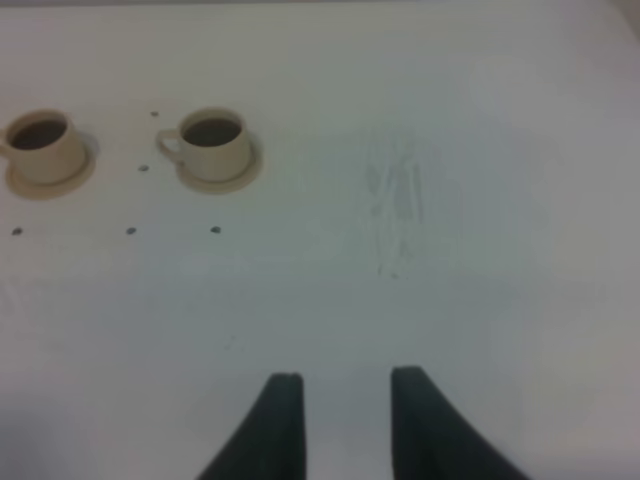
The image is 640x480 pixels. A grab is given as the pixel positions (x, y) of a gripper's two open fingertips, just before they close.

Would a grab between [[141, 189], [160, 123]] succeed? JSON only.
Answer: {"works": false, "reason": "slips"}

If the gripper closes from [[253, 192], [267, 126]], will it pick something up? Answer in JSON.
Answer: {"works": false, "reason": "slips"}

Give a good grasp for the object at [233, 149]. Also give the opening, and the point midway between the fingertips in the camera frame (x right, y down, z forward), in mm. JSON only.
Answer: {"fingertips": [[159, 157], [265, 158]], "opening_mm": 89, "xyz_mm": [-88, -72, 504]}

